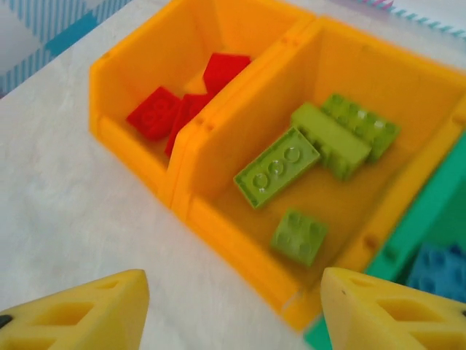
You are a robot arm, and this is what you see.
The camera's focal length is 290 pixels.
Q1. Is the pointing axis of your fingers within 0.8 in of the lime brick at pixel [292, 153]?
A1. no

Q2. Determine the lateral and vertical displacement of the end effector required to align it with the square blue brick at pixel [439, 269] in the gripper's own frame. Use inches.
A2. The in-plane displacement from the gripper axis to the square blue brick at pixel [439, 269] amounts to 4.4 in to the right and 1.6 in down.

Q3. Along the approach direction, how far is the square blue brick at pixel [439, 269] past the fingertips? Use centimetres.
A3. Approx. 4.8 cm.

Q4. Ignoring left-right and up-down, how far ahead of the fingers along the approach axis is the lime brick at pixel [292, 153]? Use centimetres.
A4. Estimated 14.4 cm.

